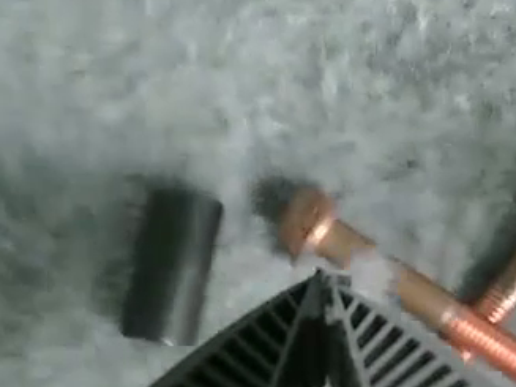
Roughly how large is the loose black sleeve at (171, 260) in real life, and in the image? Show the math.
Real span ~ 3.5 cm
Edges: (155, 341), (187, 187)
Apparent span = sqrt((187 - 155)**2 + (341 - 187)**2) = 157 px
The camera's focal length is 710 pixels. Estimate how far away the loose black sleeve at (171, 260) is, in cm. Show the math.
Depth = focal length * real span / apparent span = 710 * 3.5 / 157 = 15.8 cm
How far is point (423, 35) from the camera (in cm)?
19.5
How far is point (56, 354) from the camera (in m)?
0.161
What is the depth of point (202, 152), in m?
0.177
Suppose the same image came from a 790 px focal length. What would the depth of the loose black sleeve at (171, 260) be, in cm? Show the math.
Depth = focal length * real span / apparent span = 790 * 3.5 / 157 = 17.6 cm
